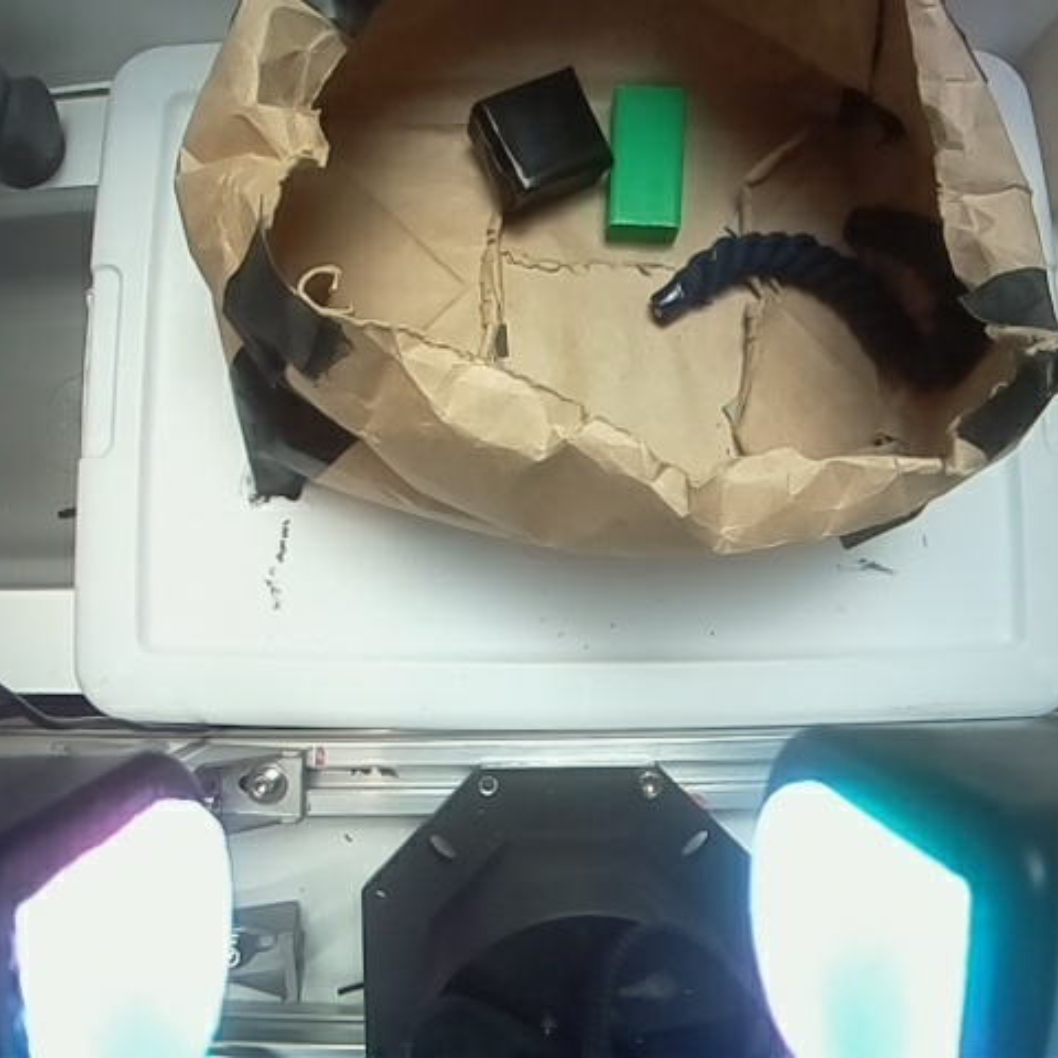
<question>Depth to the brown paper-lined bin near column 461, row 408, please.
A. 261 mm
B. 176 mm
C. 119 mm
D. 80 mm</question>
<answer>B. 176 mm</answer>
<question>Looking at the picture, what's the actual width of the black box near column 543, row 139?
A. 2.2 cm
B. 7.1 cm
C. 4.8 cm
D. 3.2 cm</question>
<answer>C. 4.8 cm</answer>
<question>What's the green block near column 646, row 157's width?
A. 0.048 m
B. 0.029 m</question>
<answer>B. 0.029 m</answer>
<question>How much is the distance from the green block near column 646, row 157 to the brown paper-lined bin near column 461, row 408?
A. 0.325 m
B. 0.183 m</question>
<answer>B. 0.183 m</answer>
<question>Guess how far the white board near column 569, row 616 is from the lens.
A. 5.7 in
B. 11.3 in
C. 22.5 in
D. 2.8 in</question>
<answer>B. 11.3 in</answer>
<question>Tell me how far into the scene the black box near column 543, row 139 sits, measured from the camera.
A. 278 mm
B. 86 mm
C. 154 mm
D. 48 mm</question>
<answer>A. 278 mm</answer>
